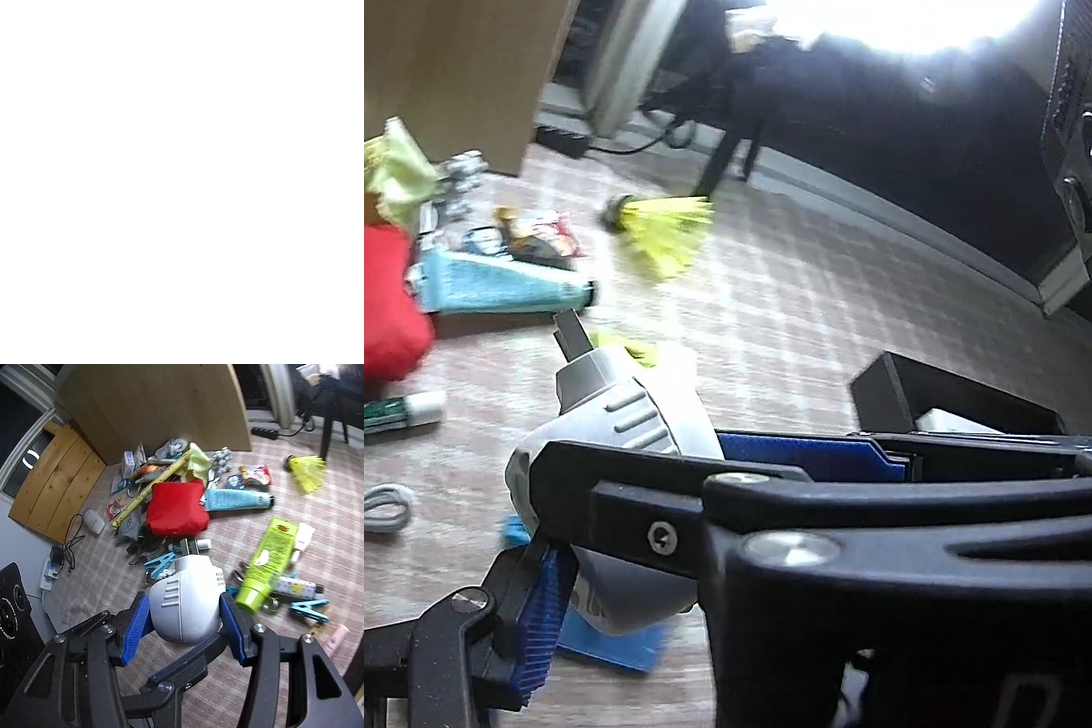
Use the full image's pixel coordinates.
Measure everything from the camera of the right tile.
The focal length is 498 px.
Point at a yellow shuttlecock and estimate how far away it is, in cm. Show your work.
Position in the image: (665, 227)
Edge pixels: (654, 279), (657, 197)
Apparent size = √((657 - 654)² + (279 - 197)²) = 82 px
True size ≈ 6.3 cm
Distance = focal length × true size / apparent size = 498 × 6.3 / 82 = 38.3 cm
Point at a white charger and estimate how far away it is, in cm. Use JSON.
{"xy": [621, 406], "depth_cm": 11.3}
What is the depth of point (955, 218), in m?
0.662
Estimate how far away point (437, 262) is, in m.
0.255
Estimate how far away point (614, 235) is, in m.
0.377
